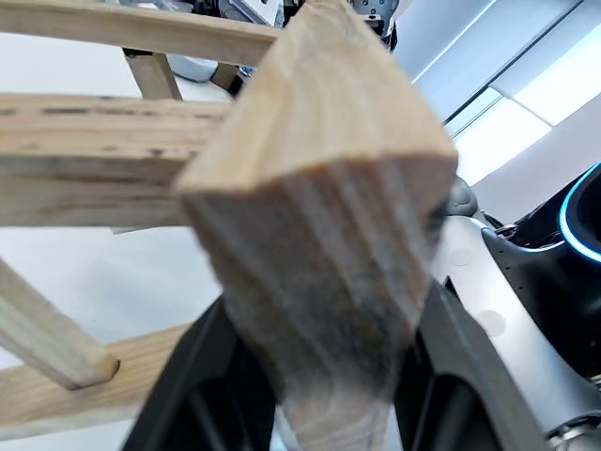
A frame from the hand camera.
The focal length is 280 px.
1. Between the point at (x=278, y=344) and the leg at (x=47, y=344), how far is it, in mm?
77 millimeters
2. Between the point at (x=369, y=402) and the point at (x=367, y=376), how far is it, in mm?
9 millimeters
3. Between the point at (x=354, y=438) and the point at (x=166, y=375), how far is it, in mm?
50 millimeters
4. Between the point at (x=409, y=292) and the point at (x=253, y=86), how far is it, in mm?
56 millimeters
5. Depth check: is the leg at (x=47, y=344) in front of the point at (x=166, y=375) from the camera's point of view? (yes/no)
no
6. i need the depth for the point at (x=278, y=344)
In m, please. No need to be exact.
0.06 meters
